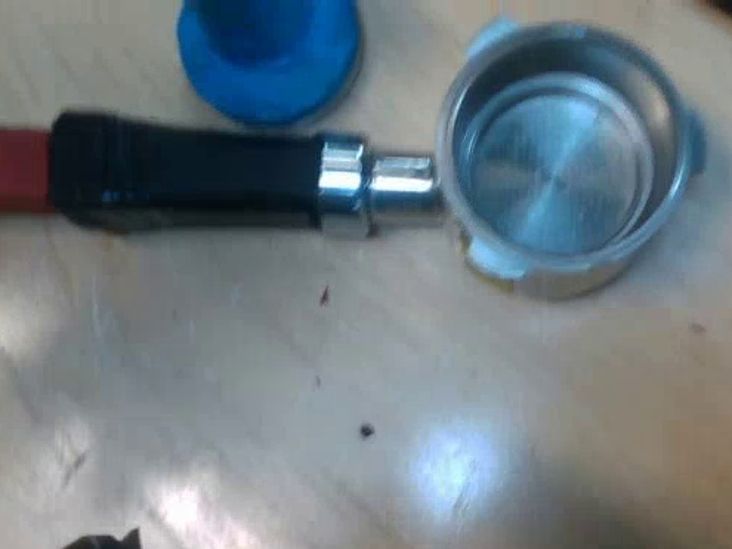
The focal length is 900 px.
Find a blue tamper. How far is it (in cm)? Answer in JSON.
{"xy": [271, 62], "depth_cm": 23.9}
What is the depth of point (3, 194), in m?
0.238
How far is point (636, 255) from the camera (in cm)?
24.7
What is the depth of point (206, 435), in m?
0.254
